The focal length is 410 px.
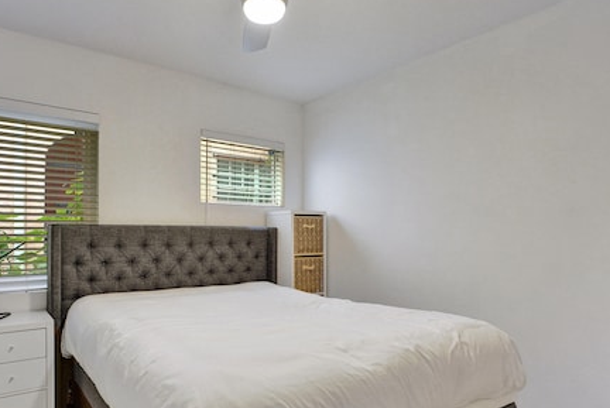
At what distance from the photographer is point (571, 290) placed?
2.23 meters

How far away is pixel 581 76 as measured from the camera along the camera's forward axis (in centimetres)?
227

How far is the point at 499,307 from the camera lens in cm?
249

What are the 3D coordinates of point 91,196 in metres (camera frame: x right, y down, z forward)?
(-1.44, -0.05, 2.68)

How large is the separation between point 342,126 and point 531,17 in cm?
148

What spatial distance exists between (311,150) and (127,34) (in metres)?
1.81

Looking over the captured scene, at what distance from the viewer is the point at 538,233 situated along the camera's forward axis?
236 cm

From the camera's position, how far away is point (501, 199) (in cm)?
252

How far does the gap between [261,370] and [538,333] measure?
1844 millimetres

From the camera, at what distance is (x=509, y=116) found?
99.5 inches

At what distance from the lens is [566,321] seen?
7.35 ft

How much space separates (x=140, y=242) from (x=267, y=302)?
1.05 meters

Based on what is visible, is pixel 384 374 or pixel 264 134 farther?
pixel 264 134

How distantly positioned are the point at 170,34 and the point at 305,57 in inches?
35.6

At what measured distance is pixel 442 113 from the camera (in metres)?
2.84

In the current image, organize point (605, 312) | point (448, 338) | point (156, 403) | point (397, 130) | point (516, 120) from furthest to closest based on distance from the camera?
1. point (397, 130)
2. point (516, 120)
3. point (605, 312)
4. point (448, 338)
5. point (156, 403)

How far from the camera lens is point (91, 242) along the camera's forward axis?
2.53 meters

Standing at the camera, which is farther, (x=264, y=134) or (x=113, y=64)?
(x=264, y=134)

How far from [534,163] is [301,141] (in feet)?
6.68

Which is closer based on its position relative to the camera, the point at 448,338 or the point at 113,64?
the point at 448,338

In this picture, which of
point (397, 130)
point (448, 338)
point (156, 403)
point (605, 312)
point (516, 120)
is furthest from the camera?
point (397, 130)

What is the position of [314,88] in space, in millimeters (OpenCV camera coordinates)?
(60, -947, 3534)

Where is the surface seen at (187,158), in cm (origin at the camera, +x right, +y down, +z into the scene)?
(-91, -34, 313)
